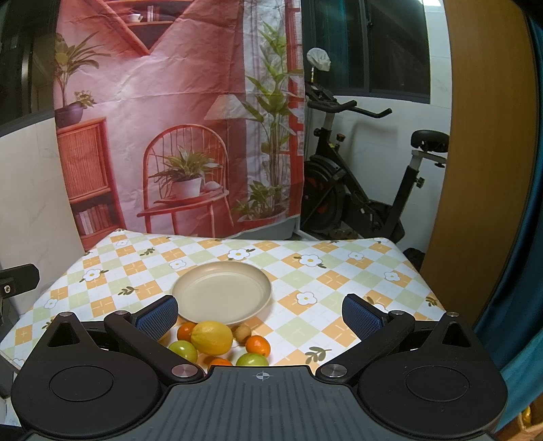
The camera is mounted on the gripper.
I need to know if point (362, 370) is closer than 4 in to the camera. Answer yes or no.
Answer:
yes
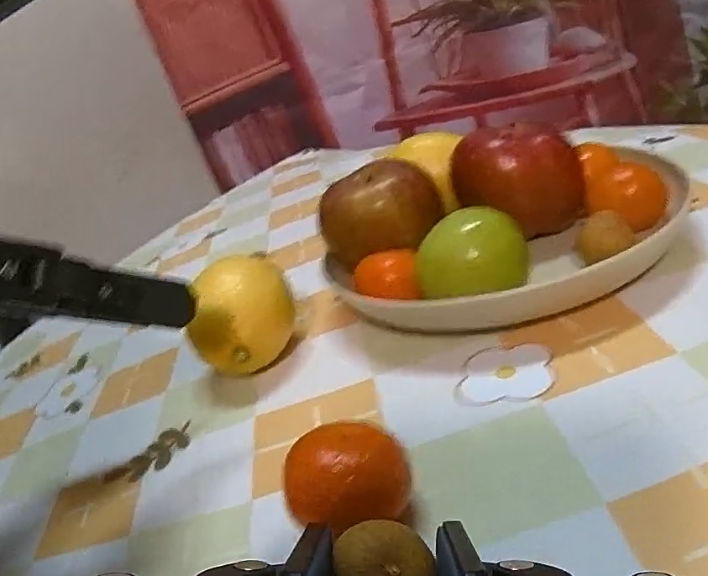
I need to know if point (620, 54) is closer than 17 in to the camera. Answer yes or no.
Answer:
no
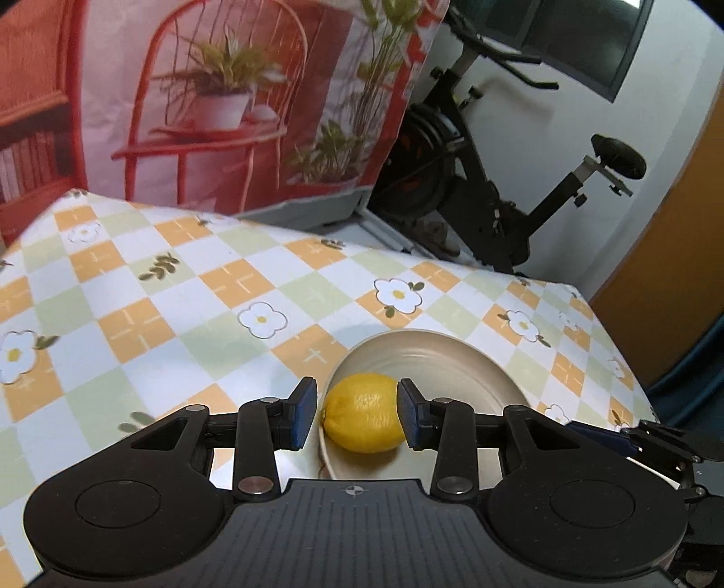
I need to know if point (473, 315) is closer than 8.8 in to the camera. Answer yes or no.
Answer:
no
